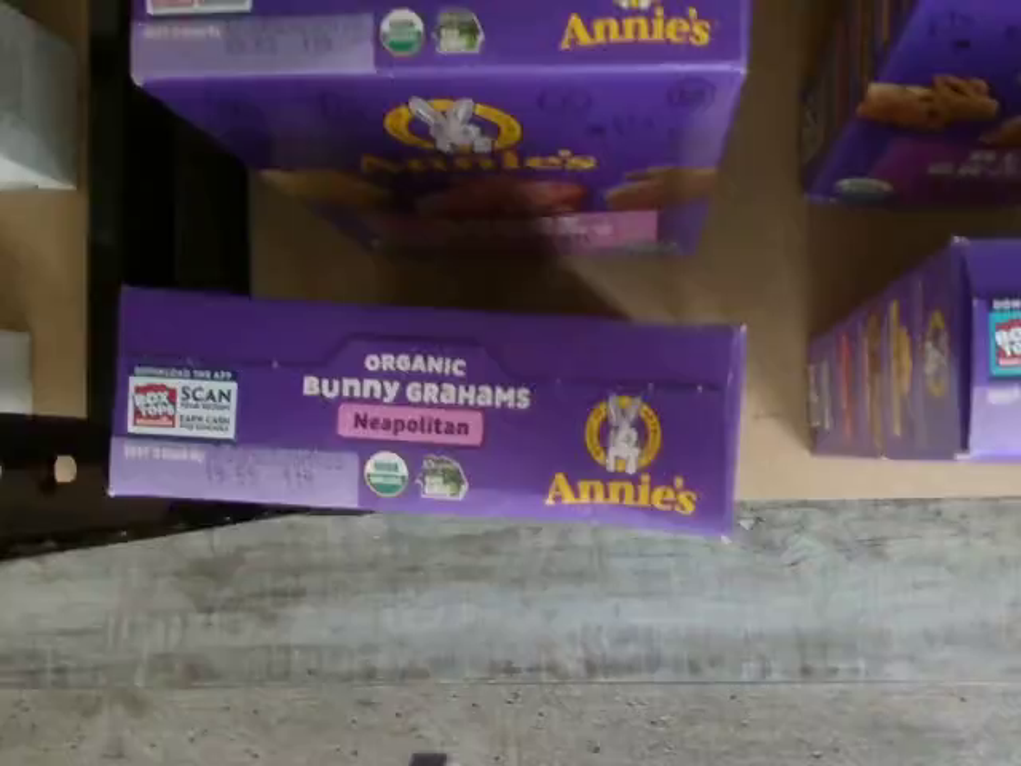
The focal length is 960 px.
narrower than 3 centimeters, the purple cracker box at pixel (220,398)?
Nope
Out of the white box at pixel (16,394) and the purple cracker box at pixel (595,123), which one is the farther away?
The white box
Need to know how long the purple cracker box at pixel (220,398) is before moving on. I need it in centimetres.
13.4 centimeters
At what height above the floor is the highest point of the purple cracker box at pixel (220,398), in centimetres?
27.7 centimeters
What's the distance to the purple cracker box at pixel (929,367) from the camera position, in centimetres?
21.7 centimeters
